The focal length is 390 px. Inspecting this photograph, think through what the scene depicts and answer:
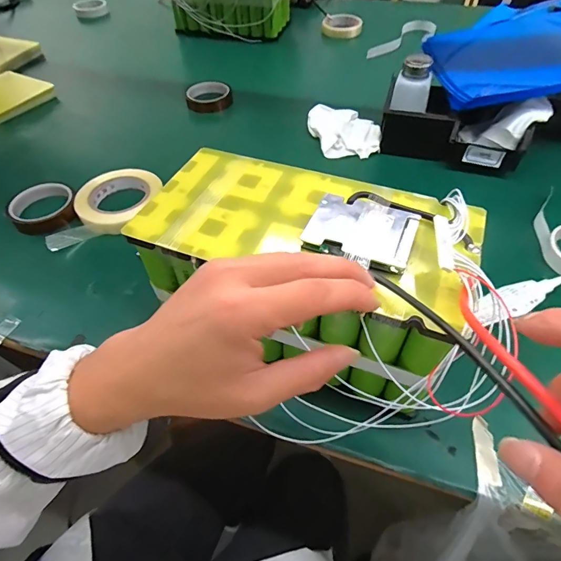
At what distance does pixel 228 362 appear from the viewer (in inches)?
7.35

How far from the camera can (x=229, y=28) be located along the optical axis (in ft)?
3.124

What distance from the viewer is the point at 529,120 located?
54.5cm

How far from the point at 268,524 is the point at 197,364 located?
0.522 meters

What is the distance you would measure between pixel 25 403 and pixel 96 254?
362 mm

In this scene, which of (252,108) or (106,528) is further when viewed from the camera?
(252,108)

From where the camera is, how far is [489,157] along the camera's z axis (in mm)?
564

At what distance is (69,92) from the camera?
0.813 m

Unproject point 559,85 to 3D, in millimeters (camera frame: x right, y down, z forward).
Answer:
(384, -269, 535)

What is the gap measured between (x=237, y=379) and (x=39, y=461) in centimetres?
12.1

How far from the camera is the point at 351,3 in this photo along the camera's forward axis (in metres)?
1.109

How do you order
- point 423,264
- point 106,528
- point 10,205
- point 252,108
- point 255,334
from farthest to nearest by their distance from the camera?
point 252,108 → point 10,205 → point 106,528 → point 423,264 → point 255,334

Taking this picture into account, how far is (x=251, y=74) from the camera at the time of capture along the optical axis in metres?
1.003

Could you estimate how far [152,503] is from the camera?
500 mm

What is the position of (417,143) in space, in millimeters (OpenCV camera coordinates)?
(213, -212, 604)

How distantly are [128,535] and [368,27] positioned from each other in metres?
1.141

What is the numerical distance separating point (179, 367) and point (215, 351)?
0.021 m

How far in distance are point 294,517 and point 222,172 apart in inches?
20.75

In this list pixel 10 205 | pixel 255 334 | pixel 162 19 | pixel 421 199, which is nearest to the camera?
pixel 255 334

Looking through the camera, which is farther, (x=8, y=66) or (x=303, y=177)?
(x=8, y=66)

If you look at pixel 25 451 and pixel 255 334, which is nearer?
pixel 255 334

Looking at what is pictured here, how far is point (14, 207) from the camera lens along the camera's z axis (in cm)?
55.4

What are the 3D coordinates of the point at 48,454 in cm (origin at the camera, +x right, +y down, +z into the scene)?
(-12.6, 9.4, 21.2)
